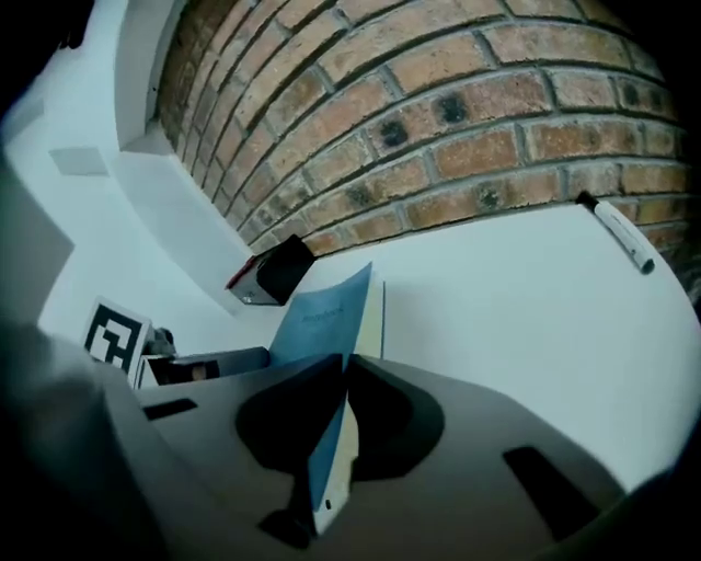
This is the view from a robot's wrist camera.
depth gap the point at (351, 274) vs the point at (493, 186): 113 mm
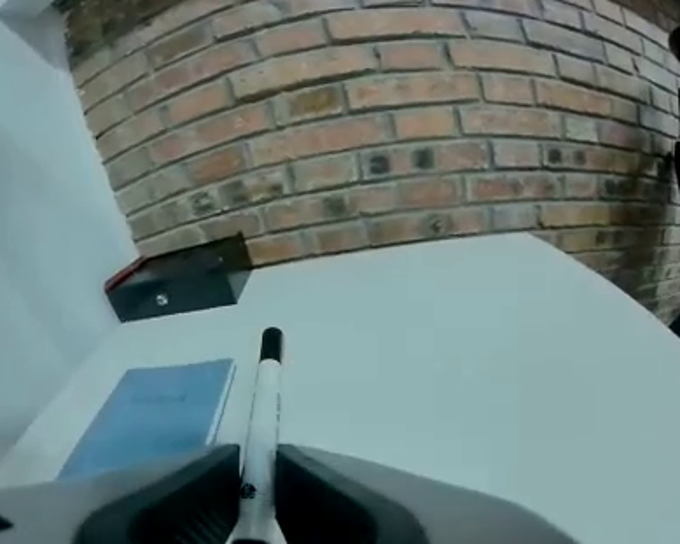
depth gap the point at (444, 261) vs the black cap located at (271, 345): 283 mm
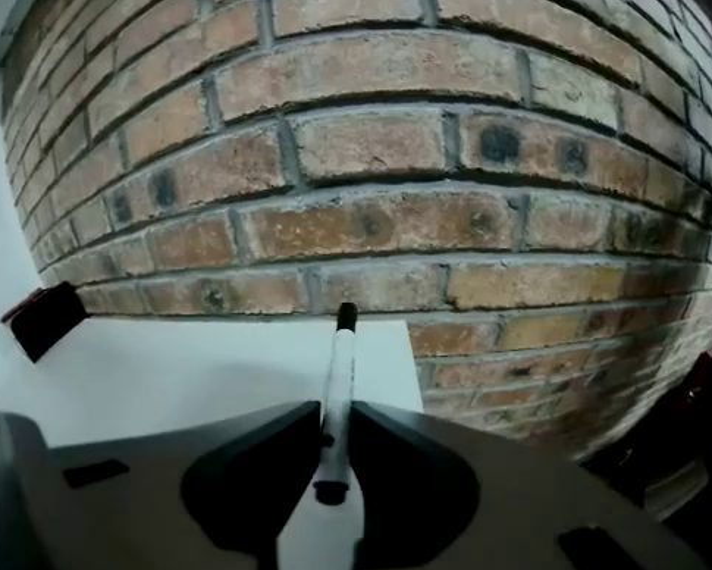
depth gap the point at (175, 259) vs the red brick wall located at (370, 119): 56 mm
